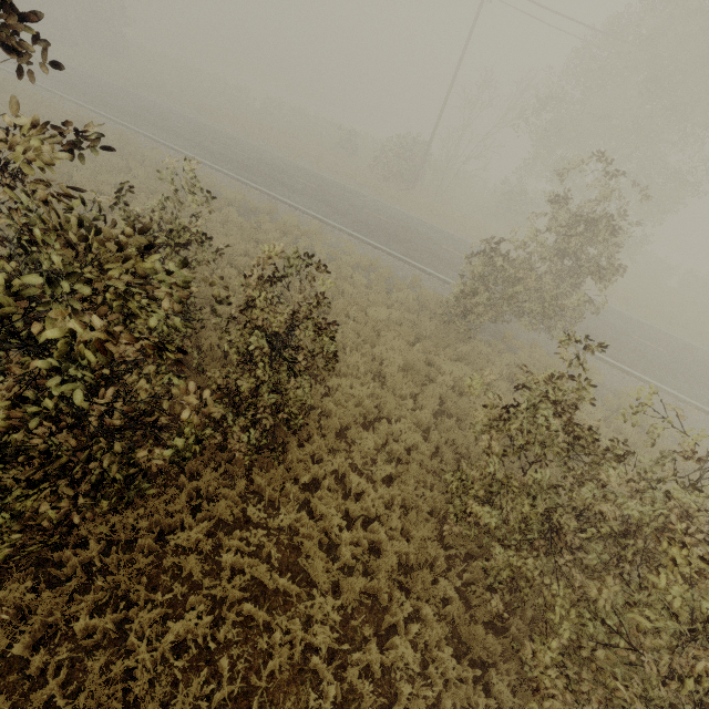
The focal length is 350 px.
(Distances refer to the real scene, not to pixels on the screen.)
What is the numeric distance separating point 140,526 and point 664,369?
18.8 metres

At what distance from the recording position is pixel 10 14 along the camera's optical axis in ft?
7.63

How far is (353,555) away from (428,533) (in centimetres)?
137

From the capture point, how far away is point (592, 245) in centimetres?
1138

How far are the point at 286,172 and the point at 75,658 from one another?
2312 cm

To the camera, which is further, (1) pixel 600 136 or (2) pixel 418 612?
(1) pixel 600 136

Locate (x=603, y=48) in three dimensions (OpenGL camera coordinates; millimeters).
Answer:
(13483, 16606, -19219)

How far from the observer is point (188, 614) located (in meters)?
4.81

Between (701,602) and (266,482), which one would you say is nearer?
(701,602)

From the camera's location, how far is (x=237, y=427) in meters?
6.18

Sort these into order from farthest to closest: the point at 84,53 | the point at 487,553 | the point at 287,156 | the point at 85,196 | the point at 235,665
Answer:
the point at 84,53
the point at 287,156
the point at 85,196
the point at 487,553
the point at 235,665

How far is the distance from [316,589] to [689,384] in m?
17.0

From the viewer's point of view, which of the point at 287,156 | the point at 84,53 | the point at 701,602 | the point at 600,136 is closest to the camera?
the point at 701,602

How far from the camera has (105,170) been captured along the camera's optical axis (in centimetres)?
1500

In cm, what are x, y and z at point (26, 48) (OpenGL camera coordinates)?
(-233, 218, -252)

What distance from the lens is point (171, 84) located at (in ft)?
114

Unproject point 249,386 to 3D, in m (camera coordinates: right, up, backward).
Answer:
(-1.73, -0.52, -5.85)

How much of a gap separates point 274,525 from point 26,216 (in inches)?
212

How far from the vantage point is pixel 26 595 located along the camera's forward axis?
4664mm

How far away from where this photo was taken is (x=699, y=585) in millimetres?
3469

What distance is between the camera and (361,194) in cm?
2308
